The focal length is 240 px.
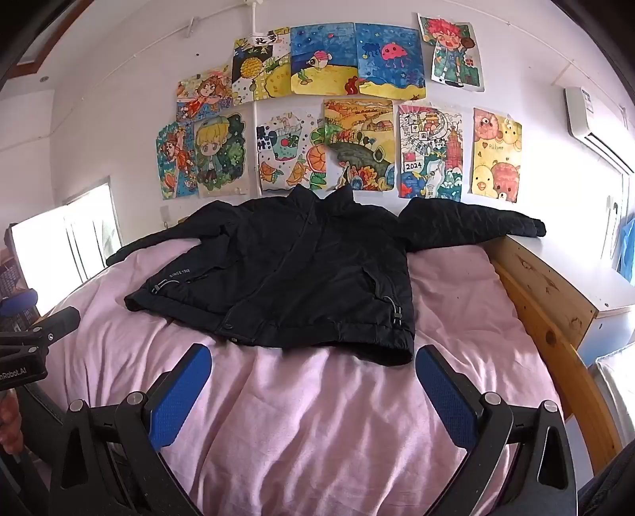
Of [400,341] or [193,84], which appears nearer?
[400,341]

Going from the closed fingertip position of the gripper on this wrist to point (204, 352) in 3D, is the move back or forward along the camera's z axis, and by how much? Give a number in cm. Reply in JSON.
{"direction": "back", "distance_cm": 2.7}

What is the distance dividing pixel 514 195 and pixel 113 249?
2246 millimetres

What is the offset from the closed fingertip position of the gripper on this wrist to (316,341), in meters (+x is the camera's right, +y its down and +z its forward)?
(0.002, 0.045, 0.160)

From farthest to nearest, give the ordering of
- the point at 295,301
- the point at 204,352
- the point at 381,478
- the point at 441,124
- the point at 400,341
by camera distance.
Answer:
the point at 441,124 → the point at 295,301 → the point at 400,341 → the point at 381,478 → the point at 204,352

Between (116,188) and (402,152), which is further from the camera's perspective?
(116,188)

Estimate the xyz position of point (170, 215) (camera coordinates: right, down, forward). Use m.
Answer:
(-0.706, -0.287, 1.022)

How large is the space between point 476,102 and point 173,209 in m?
1.411

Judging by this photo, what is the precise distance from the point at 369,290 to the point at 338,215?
0.457m

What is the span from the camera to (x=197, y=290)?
14.86 inches

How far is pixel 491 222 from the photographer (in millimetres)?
489

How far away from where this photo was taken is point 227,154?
859mm

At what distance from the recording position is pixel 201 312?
335mm

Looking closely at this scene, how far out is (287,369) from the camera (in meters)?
0.254

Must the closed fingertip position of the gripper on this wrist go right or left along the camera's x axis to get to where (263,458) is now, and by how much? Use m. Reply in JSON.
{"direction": "left", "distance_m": 0.045}

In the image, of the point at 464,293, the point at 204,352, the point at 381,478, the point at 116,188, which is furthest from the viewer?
the point at 116,188

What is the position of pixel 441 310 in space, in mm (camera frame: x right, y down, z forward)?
(214, 61, 369)

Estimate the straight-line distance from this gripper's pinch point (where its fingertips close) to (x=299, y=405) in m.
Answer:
0.120

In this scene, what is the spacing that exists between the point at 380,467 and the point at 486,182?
101.8 cm

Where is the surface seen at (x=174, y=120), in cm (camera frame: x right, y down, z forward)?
(-63.7, -69.6, 80.6)

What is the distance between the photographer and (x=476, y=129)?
0.662 meters

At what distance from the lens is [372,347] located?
0.950 ft

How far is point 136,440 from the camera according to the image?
0.139 feet

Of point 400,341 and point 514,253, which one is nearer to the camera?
point 400,341

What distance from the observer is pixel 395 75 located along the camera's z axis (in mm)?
628

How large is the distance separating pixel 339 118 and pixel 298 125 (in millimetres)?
157

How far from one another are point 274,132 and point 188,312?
763 millimetres
